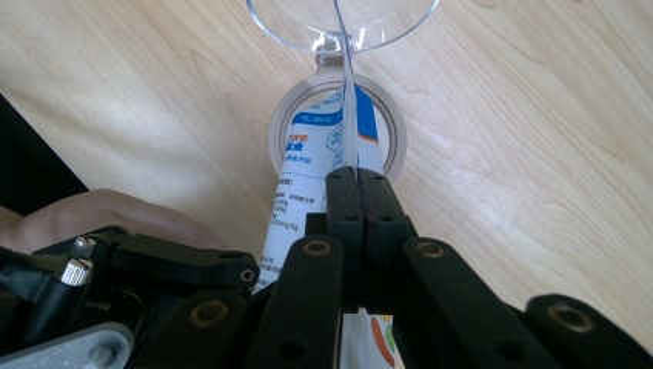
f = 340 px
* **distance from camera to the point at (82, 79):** 0.273 metres
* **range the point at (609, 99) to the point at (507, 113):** 0.093 metres
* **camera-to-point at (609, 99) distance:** 0.293 metres
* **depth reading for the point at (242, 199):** 0.280 metres
